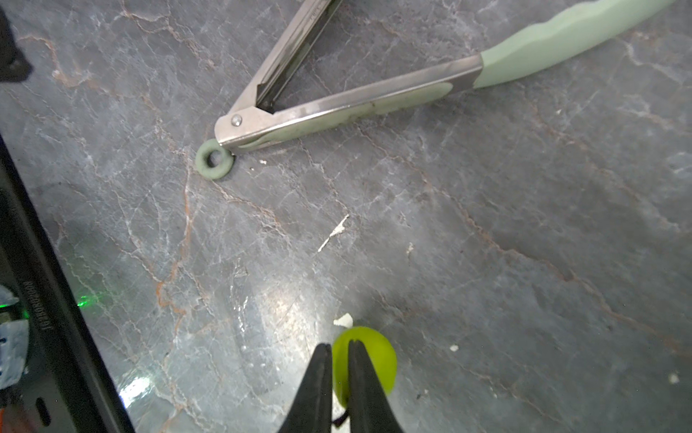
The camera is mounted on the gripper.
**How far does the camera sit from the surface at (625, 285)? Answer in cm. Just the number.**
11.4

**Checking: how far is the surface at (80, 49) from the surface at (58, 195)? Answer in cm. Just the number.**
10.3

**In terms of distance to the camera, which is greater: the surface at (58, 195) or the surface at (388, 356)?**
surface at (58, 195)

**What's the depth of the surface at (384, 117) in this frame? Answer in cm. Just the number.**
14.0

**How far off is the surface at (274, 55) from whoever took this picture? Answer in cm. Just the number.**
13.4

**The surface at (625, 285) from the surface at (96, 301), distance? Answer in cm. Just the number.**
29.2

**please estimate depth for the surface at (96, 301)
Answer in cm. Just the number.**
15.4

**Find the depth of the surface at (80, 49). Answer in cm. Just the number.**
17.9

